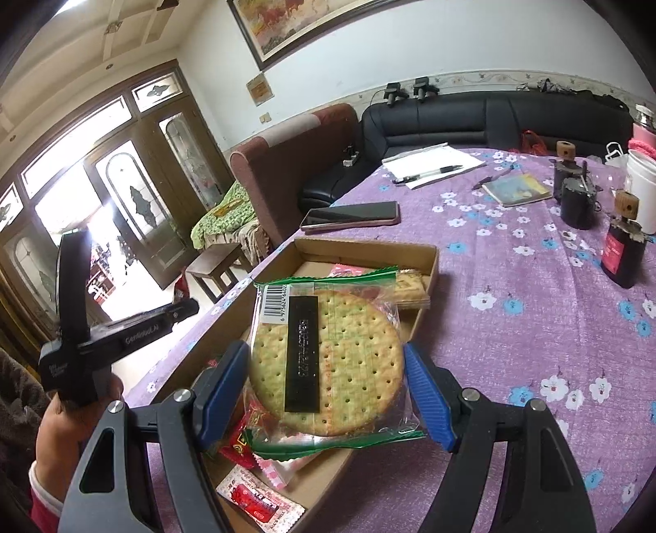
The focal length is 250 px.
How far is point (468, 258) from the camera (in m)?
0.255
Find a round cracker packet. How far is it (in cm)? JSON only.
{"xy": [328, 360], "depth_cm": 11.1}
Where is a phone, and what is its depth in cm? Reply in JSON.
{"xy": [351, 215], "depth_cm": 40.4}
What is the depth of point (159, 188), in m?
2.401
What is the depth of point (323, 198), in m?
1.293
